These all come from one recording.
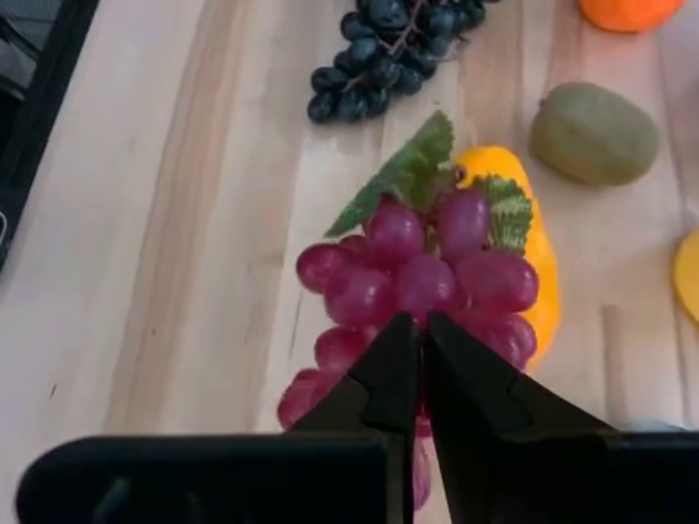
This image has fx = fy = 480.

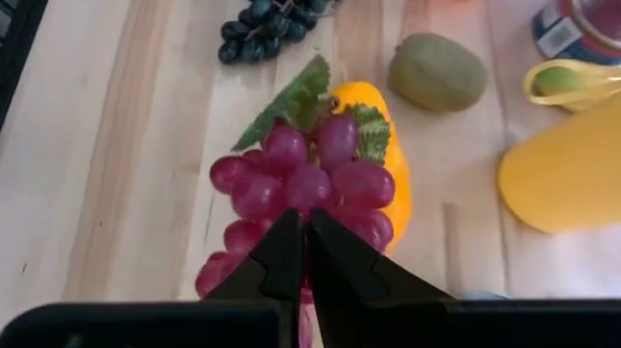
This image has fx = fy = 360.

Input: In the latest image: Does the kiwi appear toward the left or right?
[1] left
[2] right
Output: [2] right
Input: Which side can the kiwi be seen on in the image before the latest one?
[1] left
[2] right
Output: [2] right
